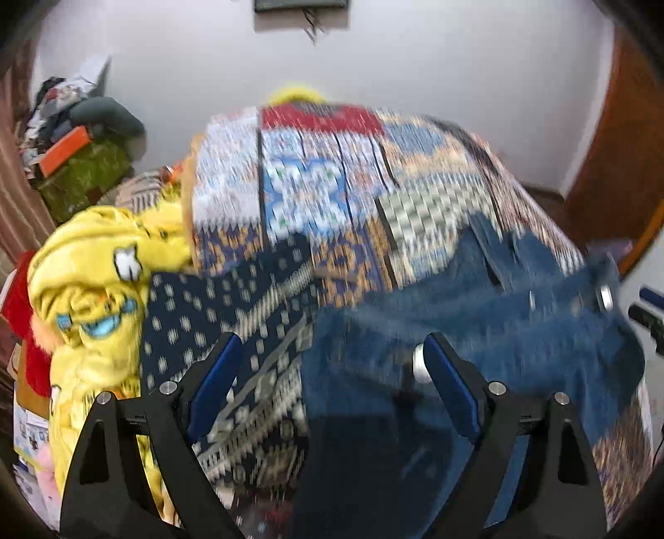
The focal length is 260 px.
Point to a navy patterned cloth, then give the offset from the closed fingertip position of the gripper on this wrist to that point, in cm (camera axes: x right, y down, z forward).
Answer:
(233, 307), offset (-10.5, 0.7, 12.3)

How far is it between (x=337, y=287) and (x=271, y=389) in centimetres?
15.5

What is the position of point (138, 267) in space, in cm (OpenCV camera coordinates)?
(-22.6, 0.0, 23.5)

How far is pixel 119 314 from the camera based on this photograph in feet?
0.628

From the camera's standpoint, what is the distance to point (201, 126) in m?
1.015

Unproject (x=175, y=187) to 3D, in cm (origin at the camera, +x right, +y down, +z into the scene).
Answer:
(-25.1, -12.9, 33.8)

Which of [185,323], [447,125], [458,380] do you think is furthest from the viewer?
[447,125]

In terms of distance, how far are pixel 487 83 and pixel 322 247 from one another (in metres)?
1.382

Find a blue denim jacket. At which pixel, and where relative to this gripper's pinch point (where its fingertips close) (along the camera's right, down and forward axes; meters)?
(477, 324), offset (0.130, 0.015, 0.068)

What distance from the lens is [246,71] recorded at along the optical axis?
850 mm

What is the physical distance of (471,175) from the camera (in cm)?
36.0

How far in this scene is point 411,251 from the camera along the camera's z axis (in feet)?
0.999

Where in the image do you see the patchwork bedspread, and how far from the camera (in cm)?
[316, 195], 37.6 cm

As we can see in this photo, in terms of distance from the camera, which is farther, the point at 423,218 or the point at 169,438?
the point at 423,218

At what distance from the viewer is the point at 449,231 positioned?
0.292 m

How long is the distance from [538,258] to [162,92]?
1496 millimetres

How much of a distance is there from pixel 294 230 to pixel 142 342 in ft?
0.819

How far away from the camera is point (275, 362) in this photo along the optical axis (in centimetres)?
21.4

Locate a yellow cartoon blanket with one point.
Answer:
(96, 299)

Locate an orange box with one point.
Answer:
(62,149)

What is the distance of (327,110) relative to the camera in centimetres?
45.0

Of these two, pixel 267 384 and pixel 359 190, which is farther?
pixel 359 190
